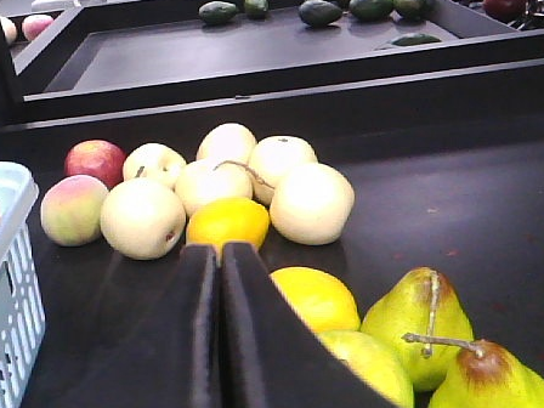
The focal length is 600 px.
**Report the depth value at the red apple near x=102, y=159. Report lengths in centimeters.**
Close to 72.1 cm.

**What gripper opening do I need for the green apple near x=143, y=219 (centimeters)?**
8.3 cm wide.

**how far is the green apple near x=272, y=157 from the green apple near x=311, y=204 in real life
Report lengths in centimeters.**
Approximately 10.0 cm.

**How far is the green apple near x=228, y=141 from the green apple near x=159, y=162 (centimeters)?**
About 8.3 cm, straight-line.

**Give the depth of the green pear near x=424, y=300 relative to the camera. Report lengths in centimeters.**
Its depth is about 39.6 cm.

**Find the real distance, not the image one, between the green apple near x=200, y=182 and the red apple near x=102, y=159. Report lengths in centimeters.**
About 15.2 cm apart.

